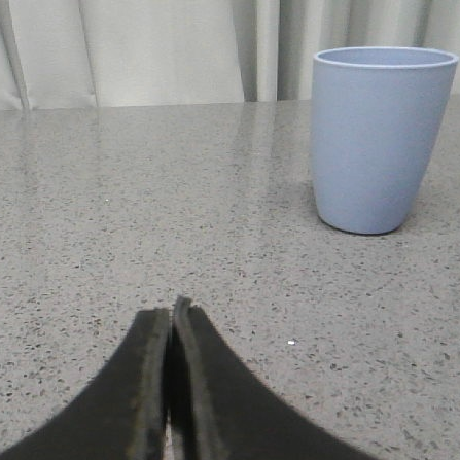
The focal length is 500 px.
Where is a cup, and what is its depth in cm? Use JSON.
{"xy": [380, 97], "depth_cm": 26.9}
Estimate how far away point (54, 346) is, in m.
0.232
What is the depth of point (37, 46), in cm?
62.2
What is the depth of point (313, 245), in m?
0.310
